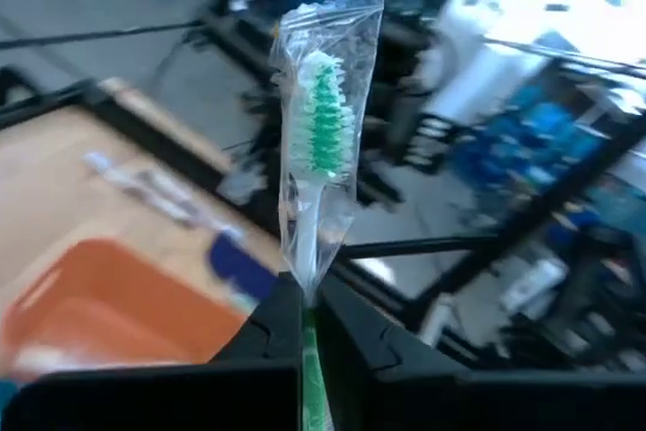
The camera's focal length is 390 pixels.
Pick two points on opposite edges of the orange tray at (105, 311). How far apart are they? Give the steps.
Real span ~ 16.8 cm
Opposite edges: (7, 310), (204, 297)
Span in the image = sqrt((204 - 7)**2 + (310 - 297)**2) = 197 px
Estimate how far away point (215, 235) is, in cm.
60.8
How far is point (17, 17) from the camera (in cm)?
233.3
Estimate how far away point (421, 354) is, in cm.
6.2
